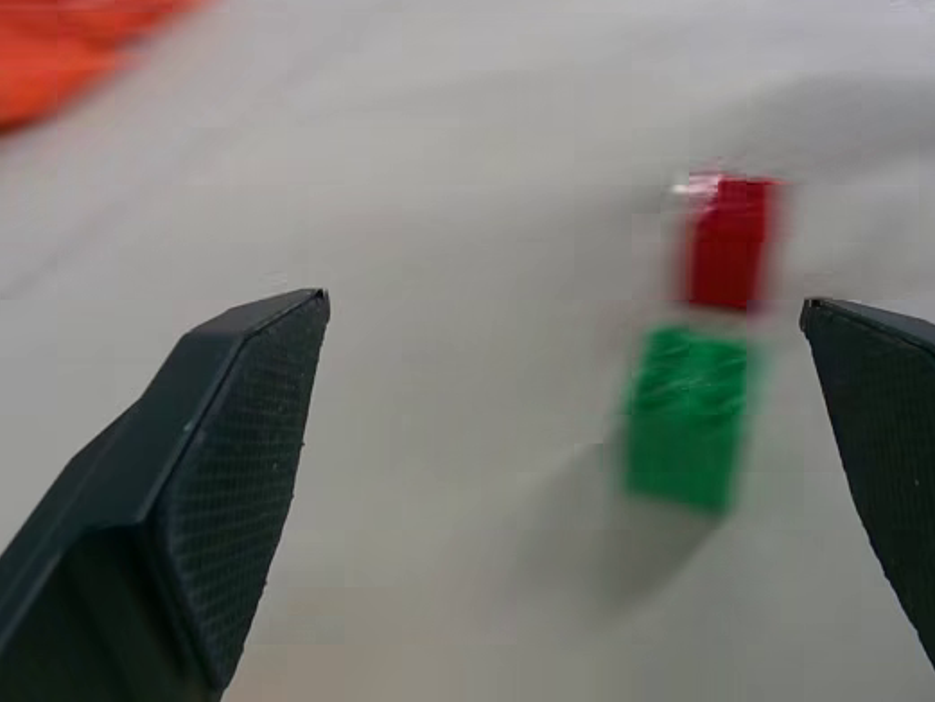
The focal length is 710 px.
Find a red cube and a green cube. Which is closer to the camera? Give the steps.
Red cube: pixel (729, 207), depth ≈ 24.5 cm
Green cube: pixel (686, 397), depth ≈ 18.2 cm
Depths: 18.2 < 24.5
Closer to the camera: green cube
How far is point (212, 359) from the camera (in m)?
0.07
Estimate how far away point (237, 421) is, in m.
0.07
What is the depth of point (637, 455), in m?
0.19
